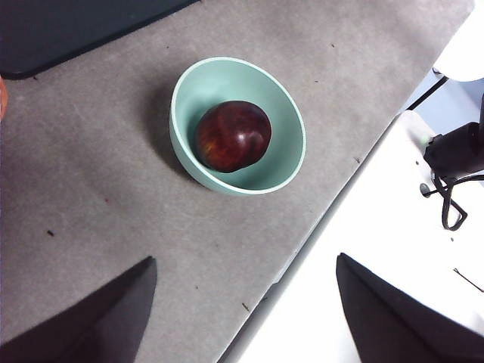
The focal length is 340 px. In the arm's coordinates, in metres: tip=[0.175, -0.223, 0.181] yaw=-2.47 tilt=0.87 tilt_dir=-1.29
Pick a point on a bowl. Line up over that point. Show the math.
Bowl: at (217, 79)
Spot straight below the gripper: (160, 304)
Error right in the picture ≈ 0.025 m
Error up in the picture ≈ 0.190 m
Picture right, in the arm's axes = (cos(yaw), sin(yaw)) = (cos(-2.47), sin(-2.47)) = (-0.783, -0.622)
Picture up, in the arm's axes = (-sin(yaw), cos(yaw)) = (0.622, -0.783)
Move = error right × picture right + error up × picture up = 0.025 × (-0.783, -0.622) + 0.190 × (0.622, -0.783) = (0.099, -0.164) m
Target = tip + move = (0.175, -0.223) + (0.099, -0.164) = (0.274, -0.387) m
Distance to move = √(0.099² + (-0.164)²) = 0.192 m
Lined up before the move (within 0.02 m)? 0.192 ≥ 0.02, so no
